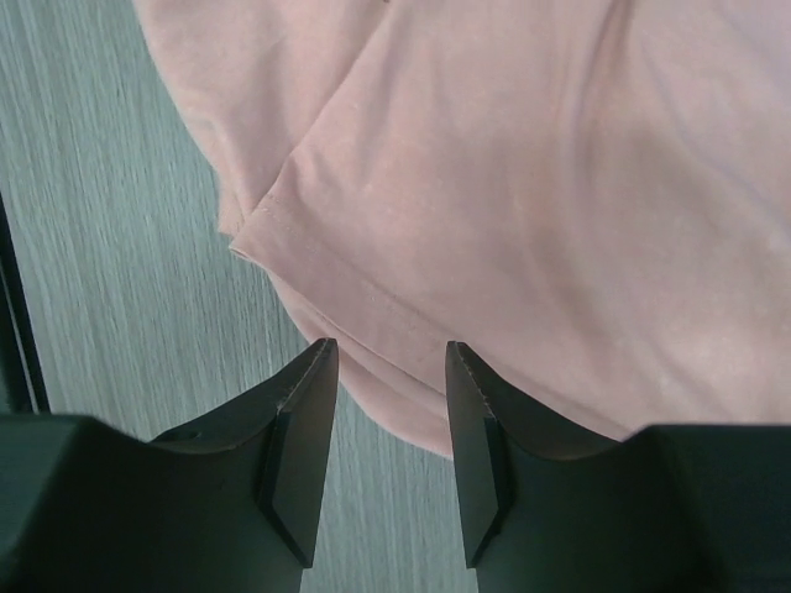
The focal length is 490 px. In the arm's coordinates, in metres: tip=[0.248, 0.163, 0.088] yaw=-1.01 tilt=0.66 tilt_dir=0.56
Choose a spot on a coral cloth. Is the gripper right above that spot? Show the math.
Coral cloth: pixel (545, 184)
Where the gripper would land: (390, 299)
Gap right in the picture ≈ 0.068 m
Gap up in the picture ≈ 0.053 m
Picture right, in the arm's axes = (cos(yaw), sin(yaw)) = (cos(-1.01), sin(-1.01)) = (0.532, -0.847)
Picture up, in the arm's axes = (-sin(yaw), cos(yaw)) = (0.847, 0.532)
Move = gap right × picture right + gap up × picture up = 0.068 × (0.532, -0.847) + 0.053 × (0.847, 0.532) = (0.081, -0.029) m
New position = tip + move = (0.248, 0.163) + (0.081, -0.029) = (0.329, 0.134) m
Length of the move = √(0.081² + (-0.029)²) = 0.086 m
Lined up (within 0.02 m)? 0.086 ≥ 0.02, so no
